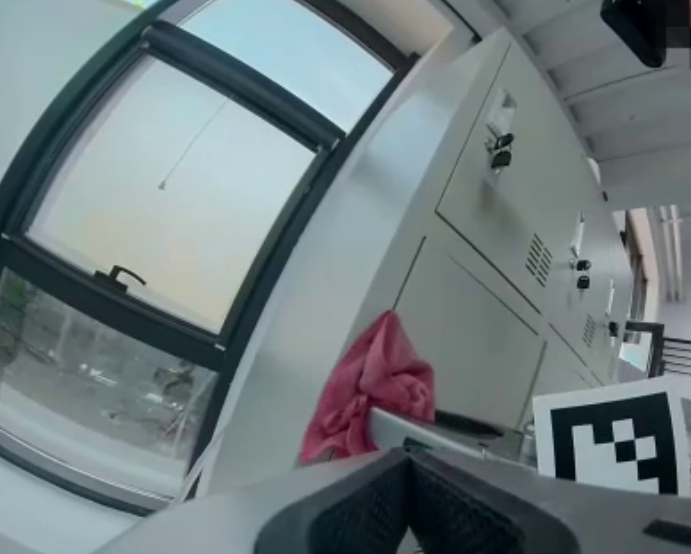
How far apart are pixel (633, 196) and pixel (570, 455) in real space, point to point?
197.3 cm.
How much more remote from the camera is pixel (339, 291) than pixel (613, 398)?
22.6 cm.
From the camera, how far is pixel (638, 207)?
106.6 cm.
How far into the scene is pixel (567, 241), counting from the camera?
39.0 cm.
